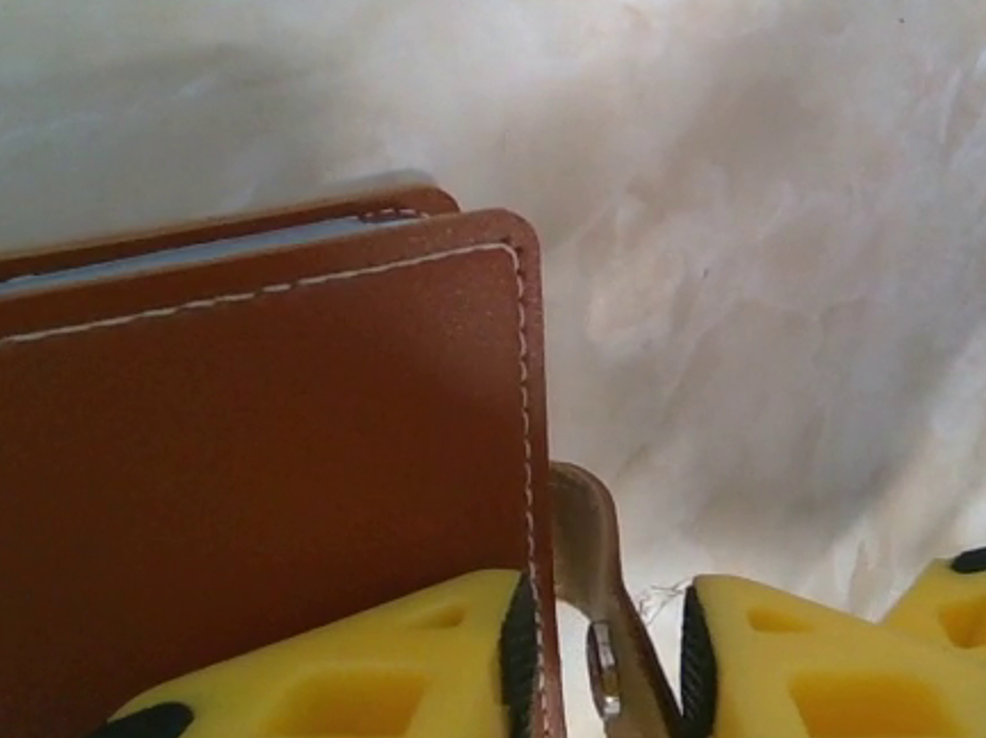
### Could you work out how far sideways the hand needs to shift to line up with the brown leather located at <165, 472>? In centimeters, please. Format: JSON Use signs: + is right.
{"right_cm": -3.6}

